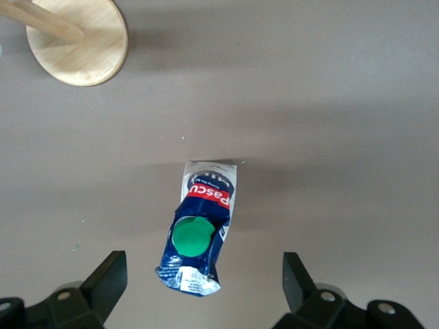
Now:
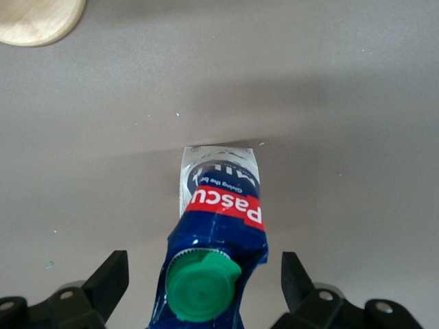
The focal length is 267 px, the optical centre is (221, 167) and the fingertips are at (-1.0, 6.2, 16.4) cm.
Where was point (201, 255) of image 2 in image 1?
[193, 218]
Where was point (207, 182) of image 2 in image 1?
[199, 181]
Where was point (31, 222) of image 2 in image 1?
[65, 213]
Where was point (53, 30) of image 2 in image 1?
[101, 77]
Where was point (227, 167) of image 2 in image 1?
[212, 174]
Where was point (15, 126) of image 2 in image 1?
[64, 140]
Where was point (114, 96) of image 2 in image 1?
[138, 123]
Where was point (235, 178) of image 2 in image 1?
[216, 181]
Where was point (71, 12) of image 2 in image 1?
[115, 66]
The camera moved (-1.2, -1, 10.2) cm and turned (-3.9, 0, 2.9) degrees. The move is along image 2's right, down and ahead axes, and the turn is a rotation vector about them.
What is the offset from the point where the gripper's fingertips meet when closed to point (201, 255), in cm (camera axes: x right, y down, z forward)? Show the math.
Same point in image 1: (193, 218)
Lens distortion: small
Corrected for the turn = (193, 218) rotated by (3.9, 0, -2.9) degrees = (195, 201)
Parallax in y = 201 - 255 = -54 px
Pixels from centre = 201 - 167 = 34 px
Depth = (focal length × move down - pixels from centre × move ahead) / parallax = (267 × (-1) - 34 × 10.2) / (-54) = (-267 - 346.8) / (-54) = -613.8 / (-54) = 11.4 cm
Right of the camera = (x - centre x) × depth / focal length = (201 - 221) × 11.4 / 267 = -0.9 cm
Down from the camera = (y - centre y) × depth / focal length = (255 - 167) × 11.4 / 267 = 3.8 cm
Offset = (right, down, depth) - fingertips = (-0.9, 3.8, 11.4) - (-1.0, 6.2, 16.4) = (0.1, -2.4, -5.0) cm
Between the fingers? no
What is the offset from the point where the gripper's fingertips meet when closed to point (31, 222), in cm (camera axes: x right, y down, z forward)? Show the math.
Same point in image 1: (65, 213)
Lens distortion: small
Corrected for the turn = (65, 213) rotated by (3.9, 0, -2.9) degrees = (69, 202)
Parallax in x = 69 - 31 = 38 px
Pixels from centre = 69 - 221 = -152 px
Depth = (focal length × move right - pixels from centre × move ahead) / parallax = (267 × (-1.2) - (-152) × 10.2) / 38 = (-320.4 - (-1550.4)) / 38 = 1230 / 38 = 32.4 cm
Right of the camera ≈ -23.4 cm
Down from the camera ≈ 6.8 cm
Offset = (right, down, depth) - fingertips = (-23.4, 6.8, 32.4) - (-1.0, 6.2, 16.4) = (-22.4, 0.6, 16.0) cm
Between the fingers? no
